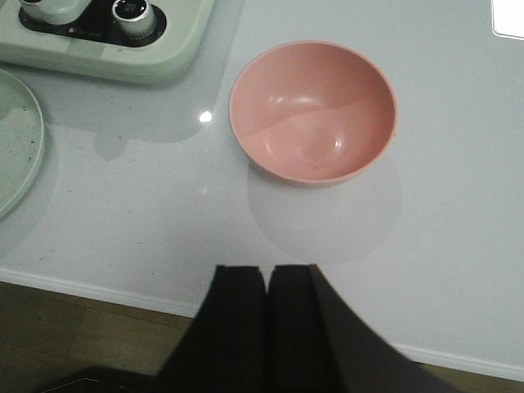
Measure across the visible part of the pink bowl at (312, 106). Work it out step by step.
True size ≈ 13.5 cm
Opposite edges: (229, 112), (395, 112)
Size in pixels = 395 - 229 = 166 px
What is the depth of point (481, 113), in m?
0.39
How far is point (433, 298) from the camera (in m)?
0.32
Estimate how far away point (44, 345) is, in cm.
102.0
